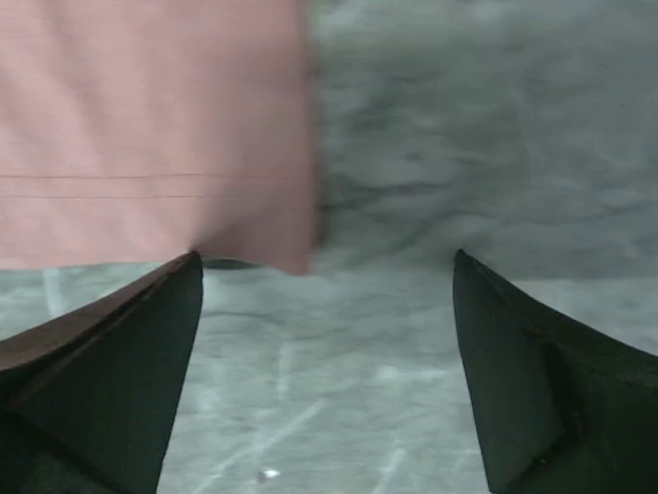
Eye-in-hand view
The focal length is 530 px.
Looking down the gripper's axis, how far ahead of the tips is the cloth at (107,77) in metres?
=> about 0.020 m
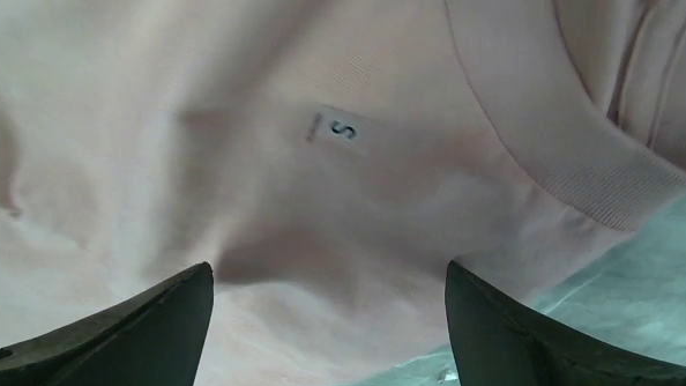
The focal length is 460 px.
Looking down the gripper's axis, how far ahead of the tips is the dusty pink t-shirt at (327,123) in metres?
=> about 0.024 m
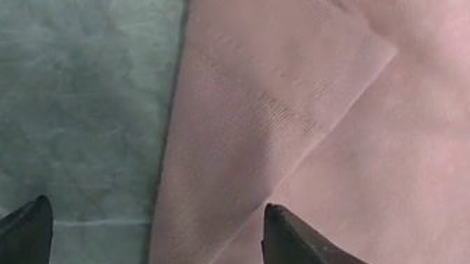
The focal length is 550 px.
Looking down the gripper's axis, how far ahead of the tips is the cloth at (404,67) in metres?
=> about 0.033 m
